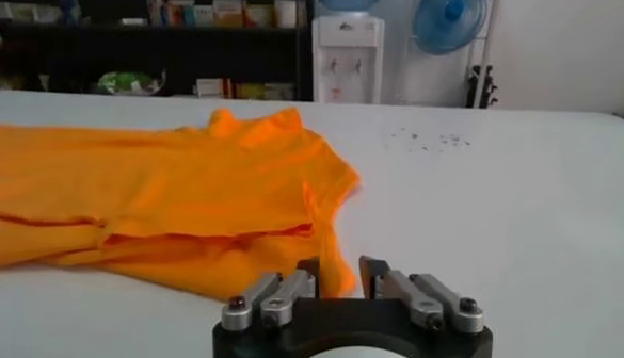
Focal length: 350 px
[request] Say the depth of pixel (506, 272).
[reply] It's about 26.4 cm away.
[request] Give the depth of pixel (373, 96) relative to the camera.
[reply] Approximately 156.4 cm.
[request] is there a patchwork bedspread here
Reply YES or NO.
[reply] NO
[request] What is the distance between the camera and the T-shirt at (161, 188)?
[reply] The T-shirt at (161, 188) sits about 37.1 cm away.
